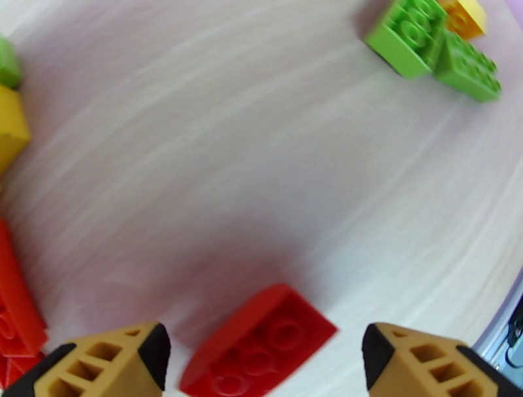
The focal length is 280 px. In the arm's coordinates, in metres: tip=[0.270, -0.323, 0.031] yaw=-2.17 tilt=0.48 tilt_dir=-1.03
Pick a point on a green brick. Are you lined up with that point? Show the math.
Green brick: pixel (407, 36)
Where the gripper would land: (269, 335)
Offset right in the picture: about 0.067 m
Offset up in the picture: about 0.128 m
Picture right, in the arm's axes = (cos(yaw), sin(yaw)) = (cos(-2.17), sin(-2.17)) = (-0.564, -0.826)
Picture up, in the arm's axes = (-sin(yaw), cos(yaw)) = (0.826, -0.564)
Move = offset right * picture right + offset up * picture up = 0.067 * (-0.564, -0.826) + 0.128 * (0.826, -0.564) = (0.068, -0.128) m
New position = tip + move = (0.270, -0.323) + (0.068, -0.128) = (0.338, -0.451) m
Distance to move = sqrt(0.068^2 + (-0.128)^2) = 0.145 m
Lined up (within 0.02 m)? 0.145 >= 0.02, so no
